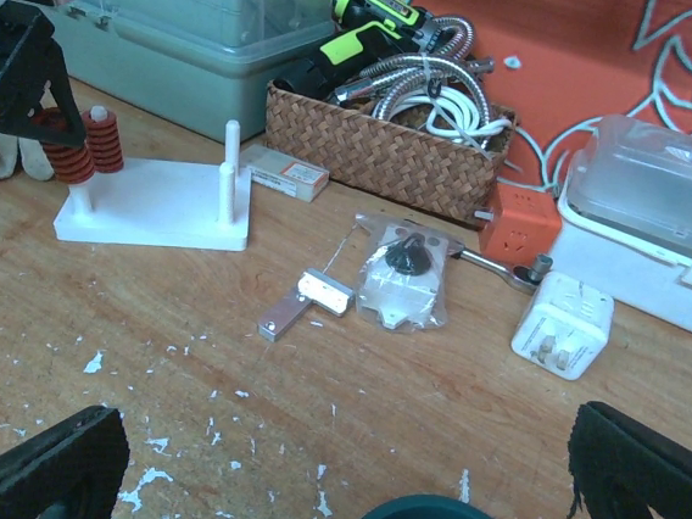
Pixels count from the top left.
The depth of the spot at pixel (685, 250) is 0.411m.
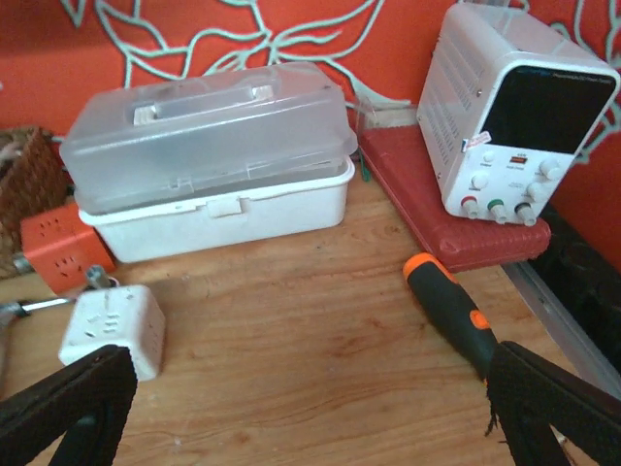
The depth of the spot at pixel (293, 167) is 0.357m.
